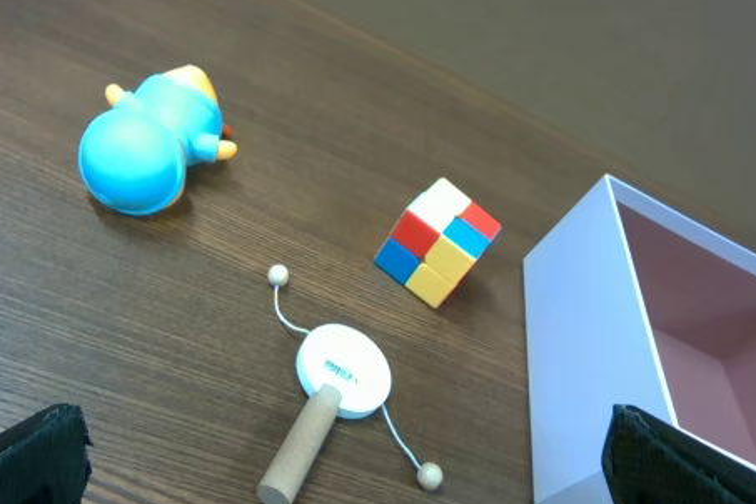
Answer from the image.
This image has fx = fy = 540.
1. What left-right and up-down translation of the end effector aligns it with the short wooden handle, leaving depth alone, in meters? Tell me briefly.
Adjust 0.024m to the left and 0.106m down.
2. For this image, determine the depth of the short wooden handle. Report lengths in meters. Tell me briefly.
I'd estimate 0.214m.
